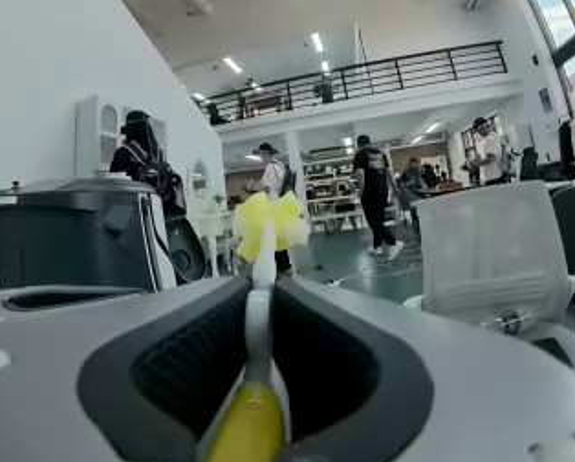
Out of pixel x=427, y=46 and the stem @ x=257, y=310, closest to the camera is the stem @ x=257, y=310.
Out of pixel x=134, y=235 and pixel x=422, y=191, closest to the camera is pixel x=134, y=235.
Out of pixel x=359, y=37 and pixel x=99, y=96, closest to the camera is pixel x=99, y=96.
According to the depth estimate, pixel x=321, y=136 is 5.94m from the camera.
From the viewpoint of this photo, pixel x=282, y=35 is 5.07m away.
